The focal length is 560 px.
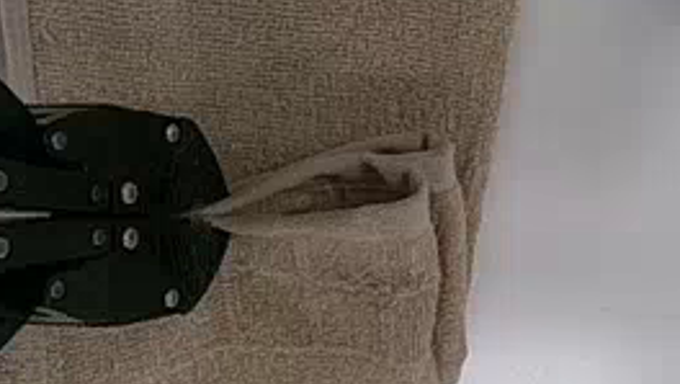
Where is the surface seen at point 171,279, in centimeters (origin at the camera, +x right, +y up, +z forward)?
(-5.1, -2.7, 17.8)

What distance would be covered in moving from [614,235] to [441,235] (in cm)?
9.6

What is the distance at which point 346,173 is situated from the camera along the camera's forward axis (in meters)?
0.228

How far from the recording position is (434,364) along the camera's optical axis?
25.6 cm

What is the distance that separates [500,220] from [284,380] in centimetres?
11.9

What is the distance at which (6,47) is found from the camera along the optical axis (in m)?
0.212

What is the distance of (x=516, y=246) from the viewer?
256mm

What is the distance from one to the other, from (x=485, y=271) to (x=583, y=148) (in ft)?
0.240

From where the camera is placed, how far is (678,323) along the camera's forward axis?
281 mm

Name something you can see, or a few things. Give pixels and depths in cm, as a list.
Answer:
- towel (325, 302): 23.1 cm

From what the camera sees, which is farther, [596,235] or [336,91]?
[596,235]

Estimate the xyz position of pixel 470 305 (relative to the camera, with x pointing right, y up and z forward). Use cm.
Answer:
(6.3, -5.5, 26.2)

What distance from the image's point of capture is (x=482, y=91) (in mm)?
234

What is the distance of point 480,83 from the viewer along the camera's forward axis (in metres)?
0.233

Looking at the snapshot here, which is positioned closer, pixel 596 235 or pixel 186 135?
pixel 186 135

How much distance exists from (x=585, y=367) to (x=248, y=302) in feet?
0.596

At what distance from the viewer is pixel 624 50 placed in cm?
23.4
